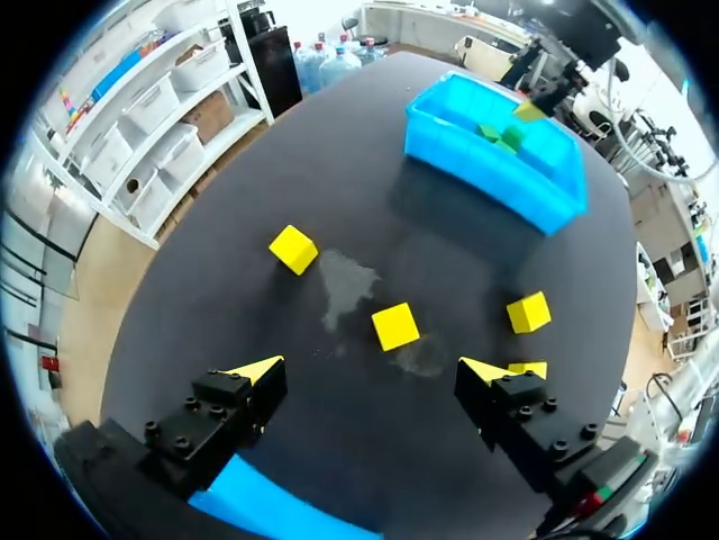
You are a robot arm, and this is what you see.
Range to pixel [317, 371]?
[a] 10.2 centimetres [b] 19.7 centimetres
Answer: b
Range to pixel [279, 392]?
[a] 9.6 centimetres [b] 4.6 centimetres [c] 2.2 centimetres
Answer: a
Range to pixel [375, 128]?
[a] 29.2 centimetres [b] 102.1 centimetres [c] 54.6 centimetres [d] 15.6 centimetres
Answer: a
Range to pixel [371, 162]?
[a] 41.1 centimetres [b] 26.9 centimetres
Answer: b
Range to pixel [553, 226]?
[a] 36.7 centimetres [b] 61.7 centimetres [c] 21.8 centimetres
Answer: c
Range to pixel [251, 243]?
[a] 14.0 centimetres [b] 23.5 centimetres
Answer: b
